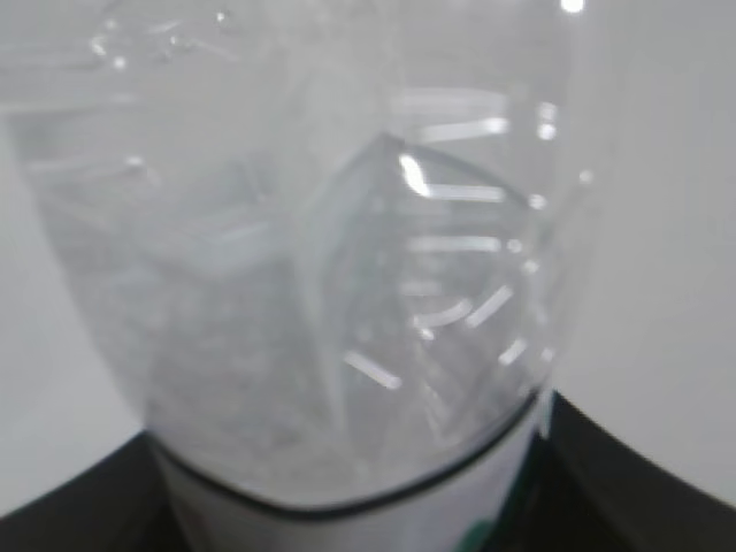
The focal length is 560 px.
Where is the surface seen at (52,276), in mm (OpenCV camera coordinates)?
(-194, 13, 347)

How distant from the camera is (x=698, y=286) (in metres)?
0.317

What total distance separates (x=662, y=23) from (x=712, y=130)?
0.085 meters

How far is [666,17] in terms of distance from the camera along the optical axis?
38.1 centimetres

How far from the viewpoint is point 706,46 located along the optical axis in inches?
14.57

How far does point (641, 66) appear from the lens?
37.5cm

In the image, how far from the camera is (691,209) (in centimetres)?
33.9

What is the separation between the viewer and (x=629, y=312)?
0.320 metres

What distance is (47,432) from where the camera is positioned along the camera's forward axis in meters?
0.334

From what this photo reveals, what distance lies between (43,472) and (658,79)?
0.447 m

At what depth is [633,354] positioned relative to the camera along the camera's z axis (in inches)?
12.31

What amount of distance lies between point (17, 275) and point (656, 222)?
0.371 meters

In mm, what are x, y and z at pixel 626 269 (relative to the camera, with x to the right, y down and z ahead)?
(149, 9, 332)

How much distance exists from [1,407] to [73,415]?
5.8cm

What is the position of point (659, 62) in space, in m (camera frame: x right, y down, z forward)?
(0.190, -0.127, 0.374)

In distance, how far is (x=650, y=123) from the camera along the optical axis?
1.176 ft

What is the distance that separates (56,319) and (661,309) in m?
0.356
